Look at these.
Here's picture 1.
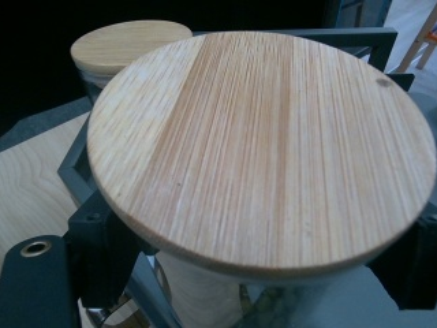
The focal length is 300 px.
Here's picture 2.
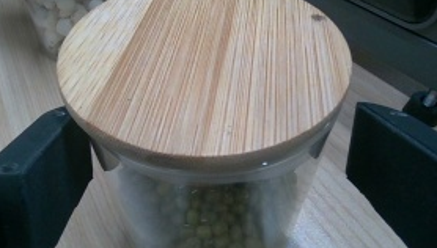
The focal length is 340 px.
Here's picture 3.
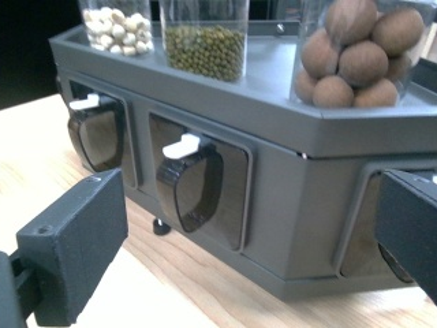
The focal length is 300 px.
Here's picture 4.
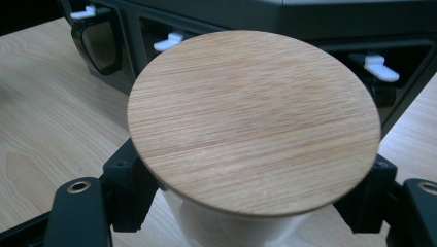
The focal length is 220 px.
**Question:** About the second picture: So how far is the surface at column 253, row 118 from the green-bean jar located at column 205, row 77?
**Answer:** 15 millimetres

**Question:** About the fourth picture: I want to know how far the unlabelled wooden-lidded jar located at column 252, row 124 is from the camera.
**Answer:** 61 millimetres

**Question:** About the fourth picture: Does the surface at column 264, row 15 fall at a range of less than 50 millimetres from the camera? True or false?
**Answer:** false

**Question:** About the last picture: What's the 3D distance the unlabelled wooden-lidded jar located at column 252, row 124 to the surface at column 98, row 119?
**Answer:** 241 millimetres

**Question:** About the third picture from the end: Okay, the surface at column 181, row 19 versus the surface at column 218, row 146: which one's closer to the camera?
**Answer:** the surface at column 218, row 146

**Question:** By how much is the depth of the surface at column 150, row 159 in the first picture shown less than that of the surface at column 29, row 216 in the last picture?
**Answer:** 114 millimetres

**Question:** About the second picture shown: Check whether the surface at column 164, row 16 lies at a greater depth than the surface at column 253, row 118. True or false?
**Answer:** true

